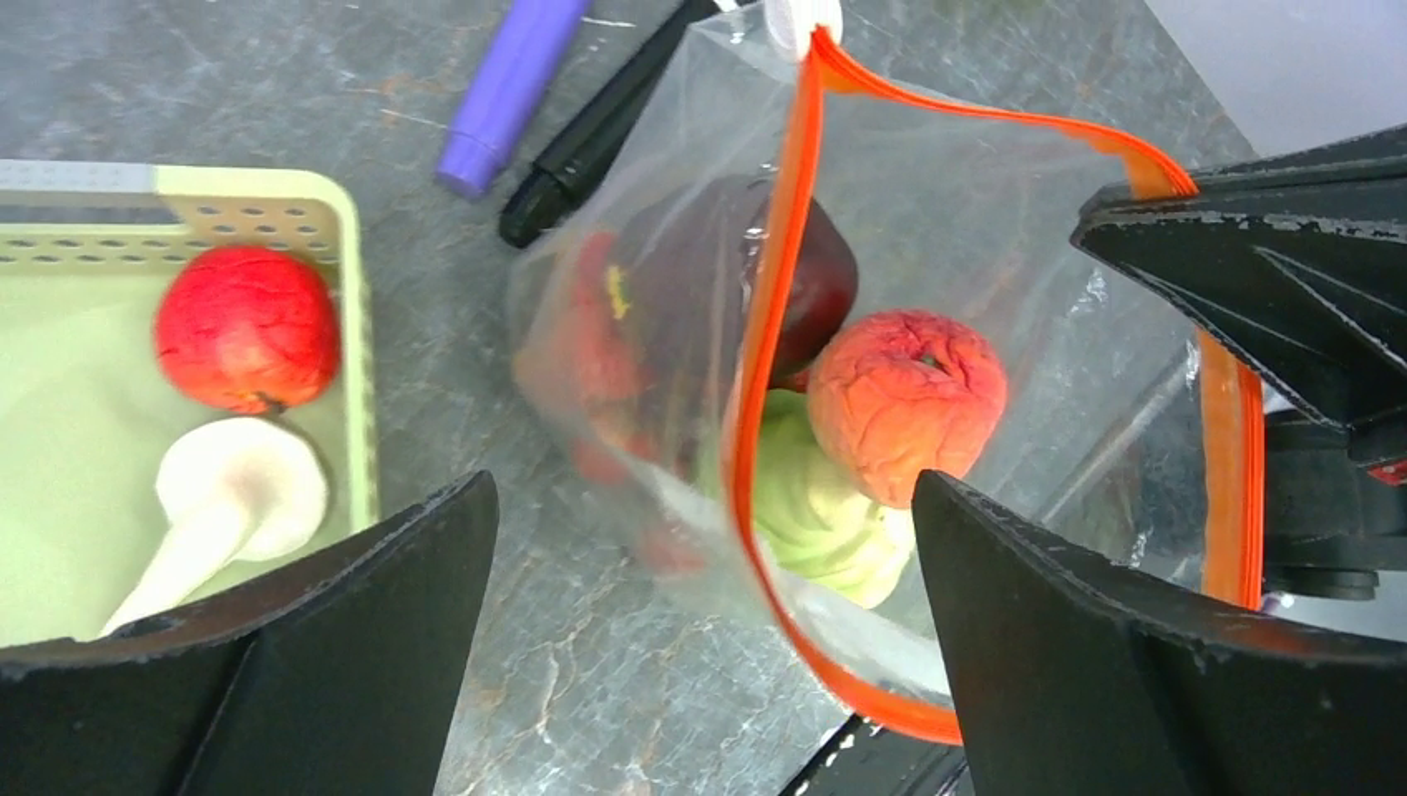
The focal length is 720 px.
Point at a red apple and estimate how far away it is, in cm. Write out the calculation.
Position in the image: (246, 330)
Opposite edges: (247, 246), (247, 413)
Apparent span = 413 − 246 = 167 px
Real span ≈ 6.7 cm
Distance from the camera = focal length × real span / apparent span = 720 × 6.7 / 167 = 28.9 cm
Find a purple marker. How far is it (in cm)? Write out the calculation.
Position in the image: (485, 148)
Opposite edges: (478, 72), (538, 104)
Apparent span = √((538 − 478)² + (104 − 72)²) = 68 px
Real span ≈ 3.1 cm
Distance from the camera = focal length × real span / apparent span = 720 × 3.1 / 68 = 32.8 cm
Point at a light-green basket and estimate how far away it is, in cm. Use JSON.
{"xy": [95, 415], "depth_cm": 30.4}
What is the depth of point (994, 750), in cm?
10.8
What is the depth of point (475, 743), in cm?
32.7
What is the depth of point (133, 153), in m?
0.324
